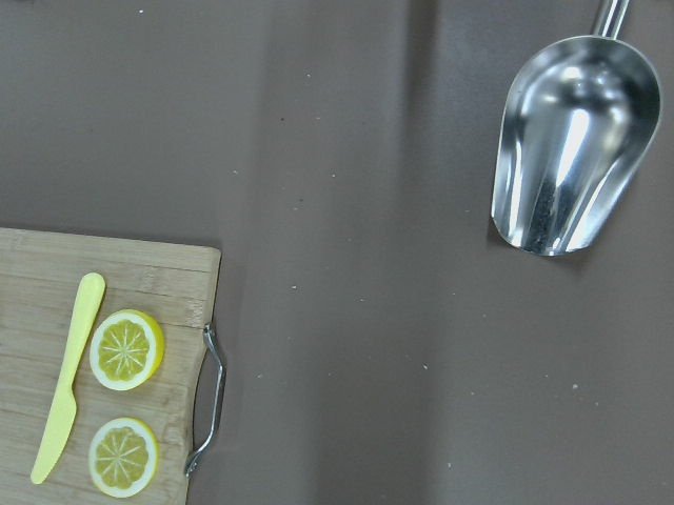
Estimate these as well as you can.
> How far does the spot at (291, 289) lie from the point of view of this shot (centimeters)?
38.8 cm
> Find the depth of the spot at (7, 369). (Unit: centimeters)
40.9 cm
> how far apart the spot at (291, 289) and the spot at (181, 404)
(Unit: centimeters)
12.1 cm
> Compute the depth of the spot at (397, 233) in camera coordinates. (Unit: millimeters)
378 mm
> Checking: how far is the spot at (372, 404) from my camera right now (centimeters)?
36.3 cm
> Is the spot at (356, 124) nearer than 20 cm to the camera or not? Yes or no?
No
